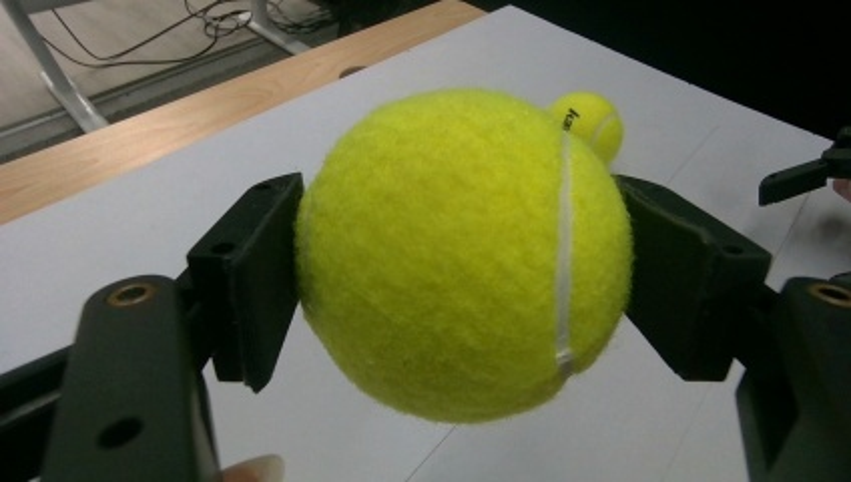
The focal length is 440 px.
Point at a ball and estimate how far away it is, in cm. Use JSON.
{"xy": [462, 250], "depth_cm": 7.0}
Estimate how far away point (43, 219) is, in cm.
29.5
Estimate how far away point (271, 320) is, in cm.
8.6
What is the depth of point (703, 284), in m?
0.08
